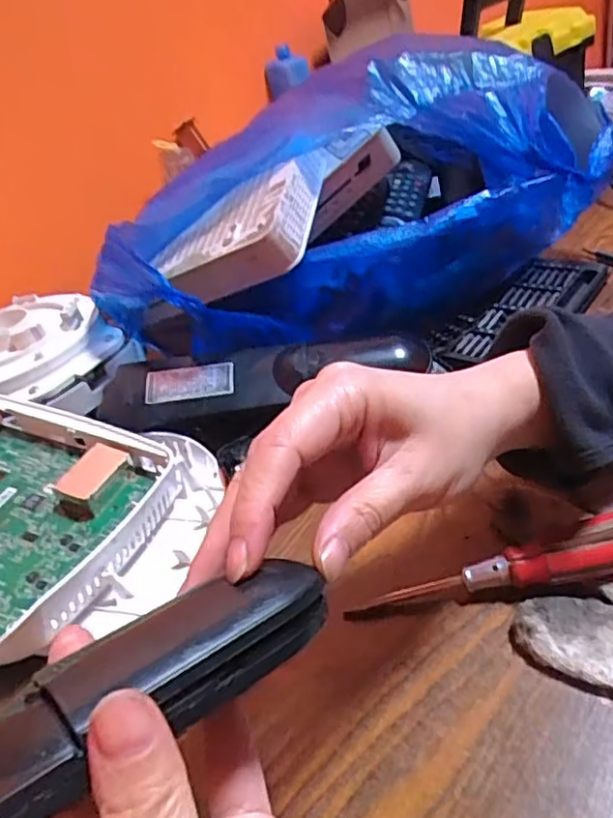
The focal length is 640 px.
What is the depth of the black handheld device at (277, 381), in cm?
40.4
